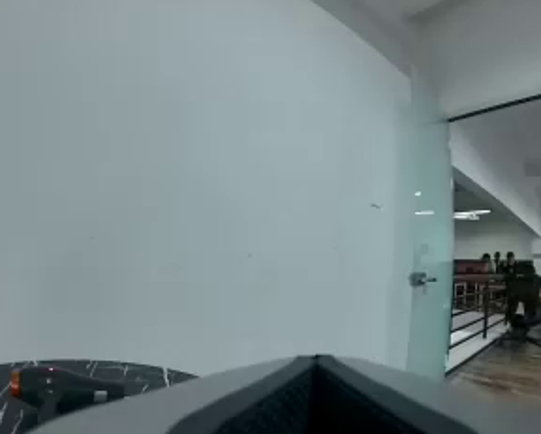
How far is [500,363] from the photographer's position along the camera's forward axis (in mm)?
2232

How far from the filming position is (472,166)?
2.651 meters

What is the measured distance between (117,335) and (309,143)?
109.8 cm

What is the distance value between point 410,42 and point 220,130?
2061 millimetres

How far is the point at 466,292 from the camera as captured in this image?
125.85 inches

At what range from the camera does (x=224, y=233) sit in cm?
105.9

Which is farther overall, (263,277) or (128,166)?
(263,277)

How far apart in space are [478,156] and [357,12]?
2.182 metres

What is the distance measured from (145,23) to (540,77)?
8.109 feet

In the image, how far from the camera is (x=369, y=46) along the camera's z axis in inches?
65.37

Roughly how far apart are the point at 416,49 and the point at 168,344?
2.764 m

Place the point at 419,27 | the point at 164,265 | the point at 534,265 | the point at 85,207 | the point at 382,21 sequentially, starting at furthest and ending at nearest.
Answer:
the point at 534,265 → the point at 419,27 → the point at 382,21 → the point at 164,265 → the point at 85,207

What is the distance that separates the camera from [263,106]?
1.191m

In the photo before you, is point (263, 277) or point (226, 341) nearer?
point (226, 341)

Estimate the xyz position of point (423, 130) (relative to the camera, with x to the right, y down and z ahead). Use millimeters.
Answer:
(1159, -676, 1929)

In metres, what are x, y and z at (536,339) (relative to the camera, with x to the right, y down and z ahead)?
(3.369, 1.598, 2.532)

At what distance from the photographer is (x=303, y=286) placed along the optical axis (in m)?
1.232

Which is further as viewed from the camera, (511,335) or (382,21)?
(511,335)

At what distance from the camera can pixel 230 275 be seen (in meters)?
1.053

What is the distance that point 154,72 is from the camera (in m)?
0.949

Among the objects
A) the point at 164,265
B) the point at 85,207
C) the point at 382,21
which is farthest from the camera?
the point at 382,21

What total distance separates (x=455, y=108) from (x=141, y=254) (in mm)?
2461

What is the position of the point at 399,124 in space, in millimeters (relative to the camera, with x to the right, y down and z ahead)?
(862, -636, 1752)
